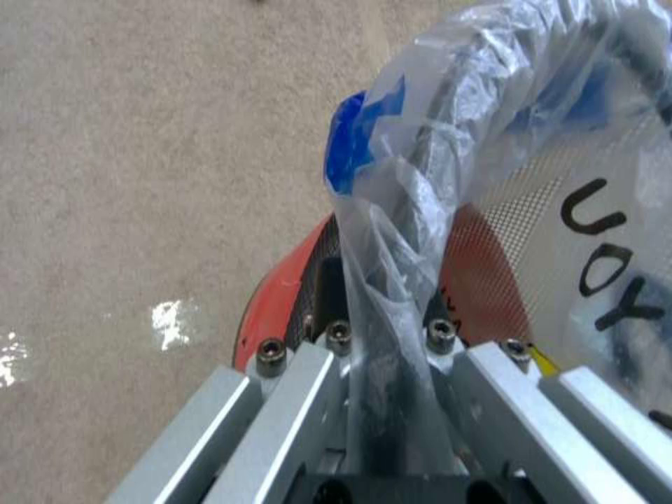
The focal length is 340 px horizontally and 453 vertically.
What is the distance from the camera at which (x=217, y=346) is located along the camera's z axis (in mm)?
404

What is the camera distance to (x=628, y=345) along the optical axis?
18.0 cm

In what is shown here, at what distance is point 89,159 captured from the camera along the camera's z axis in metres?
0.42

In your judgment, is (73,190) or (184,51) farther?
(184,51)

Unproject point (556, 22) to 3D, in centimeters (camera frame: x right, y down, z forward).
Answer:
(7.0, -5.4, 10.7)

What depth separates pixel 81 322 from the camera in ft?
1.24

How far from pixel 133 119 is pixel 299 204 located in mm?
234

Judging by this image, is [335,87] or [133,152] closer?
[133,152]

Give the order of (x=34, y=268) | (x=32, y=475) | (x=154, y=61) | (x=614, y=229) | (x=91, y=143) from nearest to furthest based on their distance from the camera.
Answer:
(x=614, y=229), (x=32, y=475), (x=34, y=268), (x=91, y=143), (x=154, y=61)

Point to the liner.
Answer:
(392, 293)

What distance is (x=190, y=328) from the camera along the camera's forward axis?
0.40 meters

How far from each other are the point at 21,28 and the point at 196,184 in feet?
0.90

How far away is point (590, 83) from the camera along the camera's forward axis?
0.13 meters

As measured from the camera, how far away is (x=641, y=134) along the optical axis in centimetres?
14.3

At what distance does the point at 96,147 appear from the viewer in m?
0.43

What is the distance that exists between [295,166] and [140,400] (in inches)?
11.38

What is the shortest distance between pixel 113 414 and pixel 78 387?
4.3 cm

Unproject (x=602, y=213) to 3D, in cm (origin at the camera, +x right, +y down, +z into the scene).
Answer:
(13.1, -1.3, 16.7)
